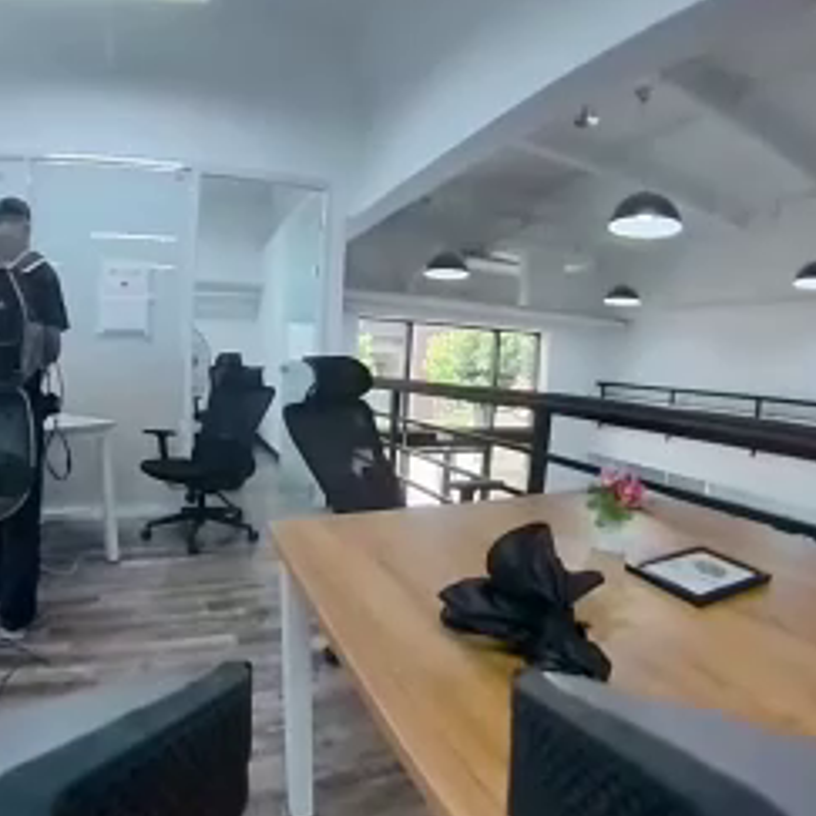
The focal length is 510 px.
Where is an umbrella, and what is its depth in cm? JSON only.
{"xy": [525, 602], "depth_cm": 52.7}
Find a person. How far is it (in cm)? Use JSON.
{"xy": [8, 562], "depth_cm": 162.3}
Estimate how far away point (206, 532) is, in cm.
298.2
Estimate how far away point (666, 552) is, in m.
0.835
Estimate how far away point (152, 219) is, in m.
3.046
